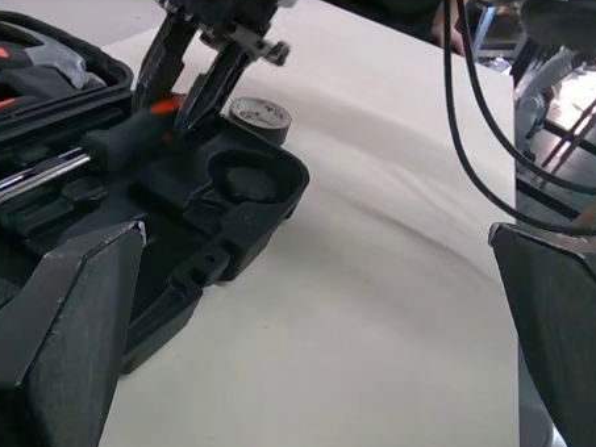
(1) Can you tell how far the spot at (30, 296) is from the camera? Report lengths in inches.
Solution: 2.7 in.
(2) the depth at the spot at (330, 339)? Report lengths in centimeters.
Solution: 26.0 cm.
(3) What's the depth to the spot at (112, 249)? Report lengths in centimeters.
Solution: 8.5 cm.
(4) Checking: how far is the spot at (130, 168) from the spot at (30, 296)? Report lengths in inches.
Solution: 8.8 in.
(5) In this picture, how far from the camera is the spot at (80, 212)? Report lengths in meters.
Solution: 0.251 m.
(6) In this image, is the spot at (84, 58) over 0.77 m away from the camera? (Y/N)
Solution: N.
